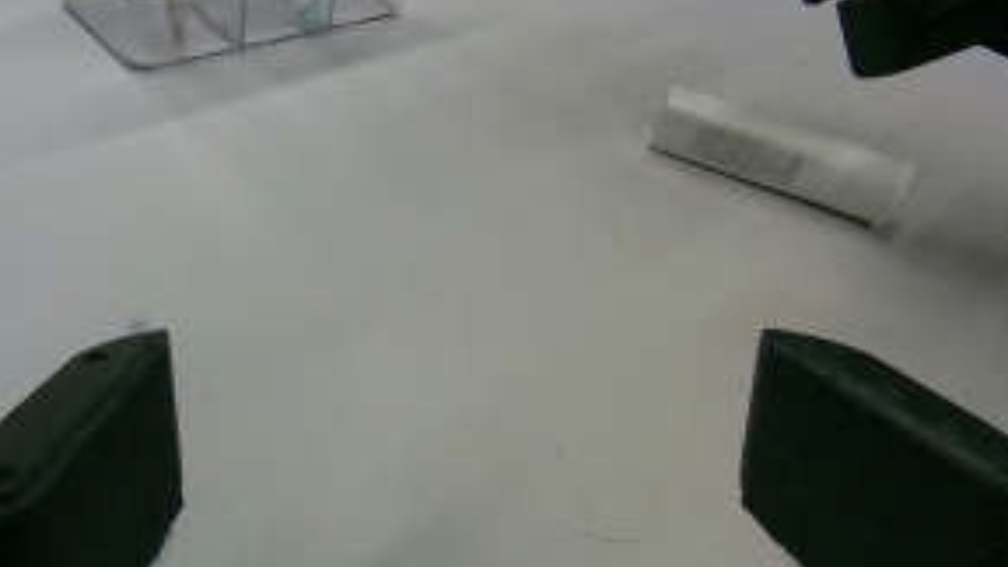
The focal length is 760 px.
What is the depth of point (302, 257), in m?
0.213
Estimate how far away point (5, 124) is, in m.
0.227
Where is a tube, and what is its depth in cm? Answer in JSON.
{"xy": [782, 159], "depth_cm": 27.4}
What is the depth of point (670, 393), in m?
0.204
